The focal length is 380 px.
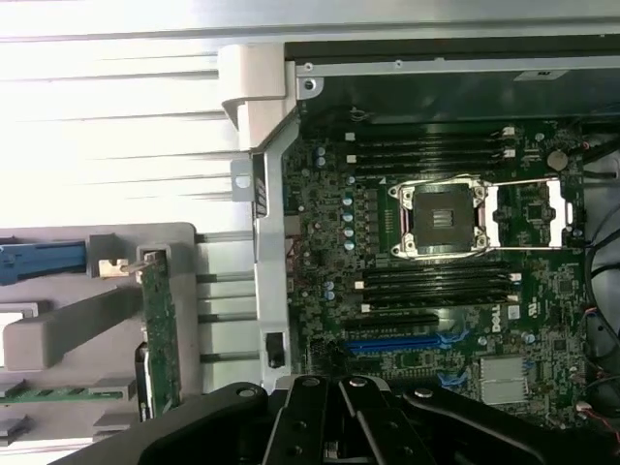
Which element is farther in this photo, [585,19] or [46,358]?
[585,19]

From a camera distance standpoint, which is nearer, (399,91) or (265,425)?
(265,425)

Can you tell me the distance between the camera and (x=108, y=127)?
1.212ft

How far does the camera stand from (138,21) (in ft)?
1.20

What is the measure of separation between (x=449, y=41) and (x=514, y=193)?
209 mm

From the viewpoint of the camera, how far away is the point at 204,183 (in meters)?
0.37

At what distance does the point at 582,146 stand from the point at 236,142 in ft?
1.10

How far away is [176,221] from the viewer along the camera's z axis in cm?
37.4

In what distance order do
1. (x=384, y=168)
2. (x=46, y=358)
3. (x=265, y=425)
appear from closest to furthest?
(x=265, y=425) → (x=46, y=358) → (x=384, y=168)

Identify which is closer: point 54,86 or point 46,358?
point 46,358

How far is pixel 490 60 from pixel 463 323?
24.5 centimetres

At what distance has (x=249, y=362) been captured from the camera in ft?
1.25

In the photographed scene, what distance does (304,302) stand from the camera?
0.36 meters

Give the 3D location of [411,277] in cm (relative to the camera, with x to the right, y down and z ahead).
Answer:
(9.7, 3.8, 36.2)

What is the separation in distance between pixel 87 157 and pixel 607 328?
1.727 ft

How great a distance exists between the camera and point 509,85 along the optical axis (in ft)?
0.88

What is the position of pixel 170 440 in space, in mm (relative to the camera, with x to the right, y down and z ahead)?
(-29, 43, 80)

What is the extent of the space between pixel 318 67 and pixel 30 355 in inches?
9.44

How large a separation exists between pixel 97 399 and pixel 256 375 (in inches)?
5.71

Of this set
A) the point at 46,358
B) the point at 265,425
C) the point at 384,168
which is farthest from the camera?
the point at 384,168

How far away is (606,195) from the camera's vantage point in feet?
1.25

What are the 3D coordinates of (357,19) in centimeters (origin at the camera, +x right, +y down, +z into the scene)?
(4.8, -21.3, 37.1)

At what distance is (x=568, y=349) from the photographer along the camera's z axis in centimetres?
37.3
